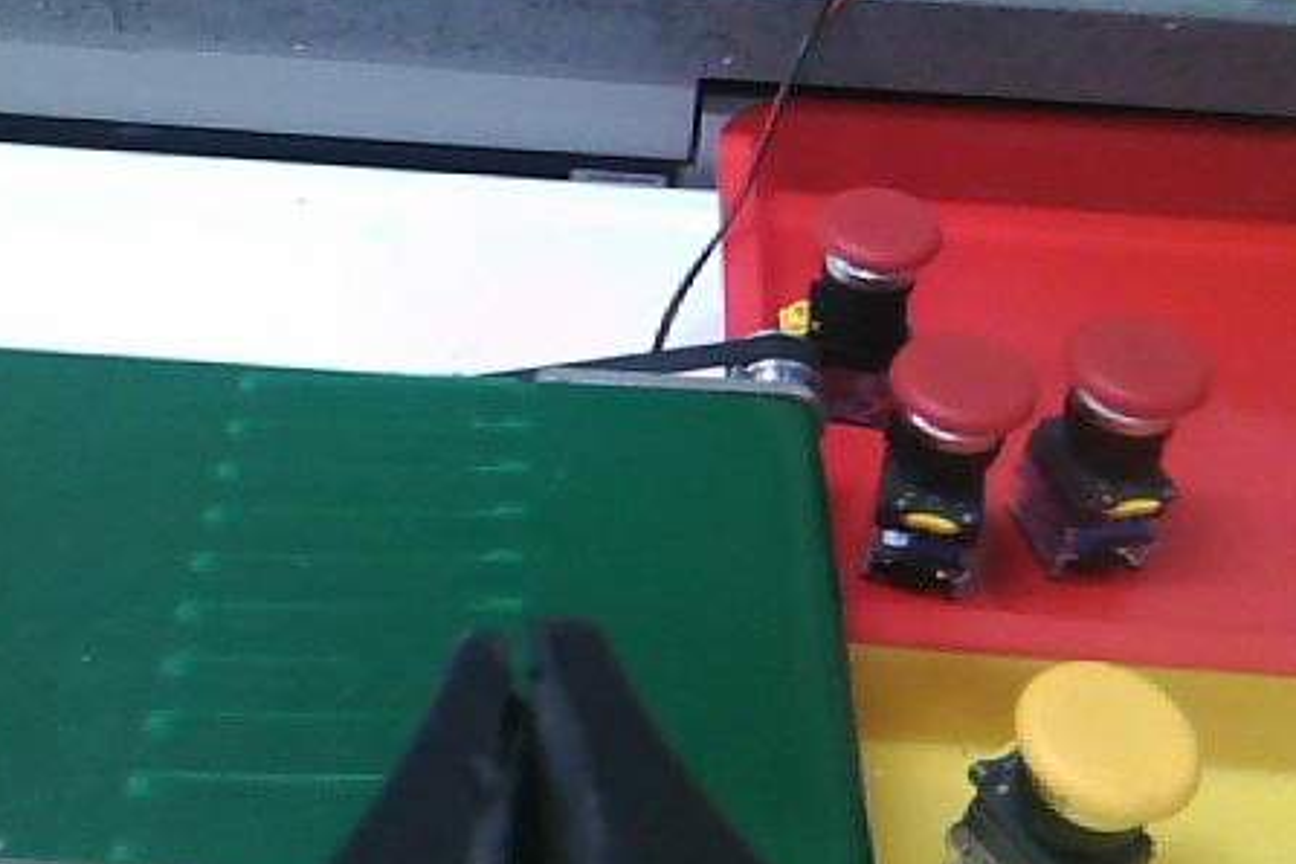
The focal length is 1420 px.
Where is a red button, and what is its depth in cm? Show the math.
Pixel: (879, 230)
Edge pixels: (821, 230), (940, 230)
Span in the image = 940 - 821 = 119 px
Physical span ≈ 3.5 cm
Distance from the camera = focal length · physical span / span in the image = 1420 · 3.5 / 119 = 41.8 cm
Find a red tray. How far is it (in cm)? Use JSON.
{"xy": [1285, 239], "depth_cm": 54.9}
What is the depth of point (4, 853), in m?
0.292
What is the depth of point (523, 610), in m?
0.337
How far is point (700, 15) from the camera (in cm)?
51.0
